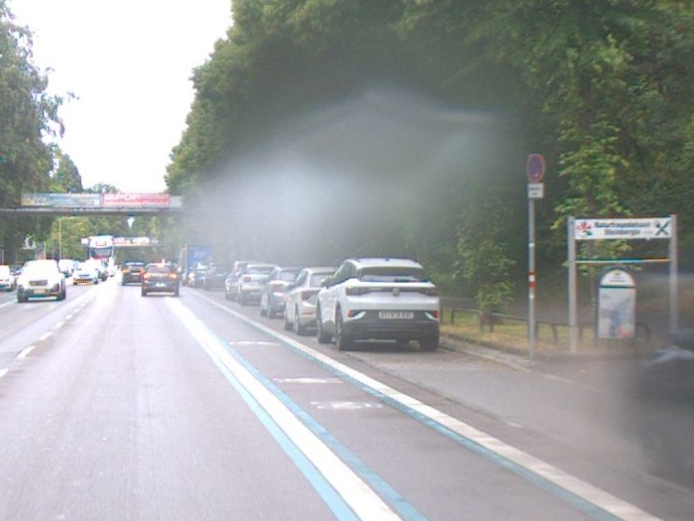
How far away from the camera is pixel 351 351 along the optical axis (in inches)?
1119

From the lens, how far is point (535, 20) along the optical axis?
1034 inches

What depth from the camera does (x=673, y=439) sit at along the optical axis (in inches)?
475

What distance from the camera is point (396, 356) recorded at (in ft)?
88.2

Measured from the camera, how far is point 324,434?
580 inches

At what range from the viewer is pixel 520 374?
23.2m

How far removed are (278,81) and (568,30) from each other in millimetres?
19792

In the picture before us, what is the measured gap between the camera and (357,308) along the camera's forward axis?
1139 inches

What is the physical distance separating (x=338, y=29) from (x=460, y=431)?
65.4 feet

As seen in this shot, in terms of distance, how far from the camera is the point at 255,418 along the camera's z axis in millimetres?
15909

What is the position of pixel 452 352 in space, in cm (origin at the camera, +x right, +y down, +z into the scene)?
(185, 155, 2855)

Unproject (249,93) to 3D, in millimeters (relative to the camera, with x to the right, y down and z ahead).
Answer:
(-3019, -4895, 49287)

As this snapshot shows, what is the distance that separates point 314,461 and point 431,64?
28.2m

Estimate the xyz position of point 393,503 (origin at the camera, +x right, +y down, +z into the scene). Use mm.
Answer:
(288, 1471, 10255)

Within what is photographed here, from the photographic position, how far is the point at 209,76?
66675 mm

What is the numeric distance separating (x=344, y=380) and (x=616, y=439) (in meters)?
6.97

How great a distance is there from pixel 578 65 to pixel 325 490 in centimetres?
1710

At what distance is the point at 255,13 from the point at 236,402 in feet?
84.4
